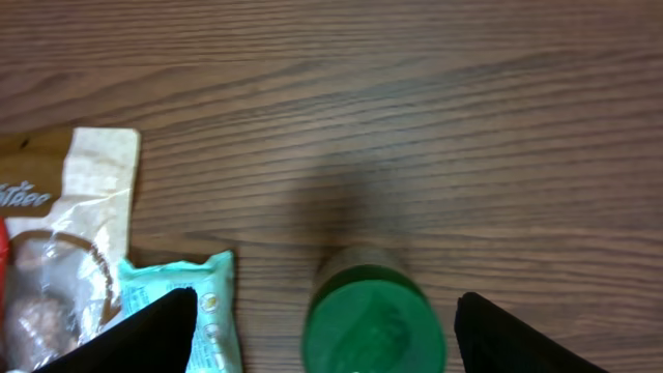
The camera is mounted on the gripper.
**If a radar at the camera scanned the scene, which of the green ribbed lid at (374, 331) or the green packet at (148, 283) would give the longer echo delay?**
the green packet

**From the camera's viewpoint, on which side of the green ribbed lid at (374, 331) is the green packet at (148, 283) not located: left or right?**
right

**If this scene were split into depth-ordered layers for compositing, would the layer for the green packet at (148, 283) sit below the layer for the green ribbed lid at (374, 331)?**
yes

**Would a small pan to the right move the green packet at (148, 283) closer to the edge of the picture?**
yes

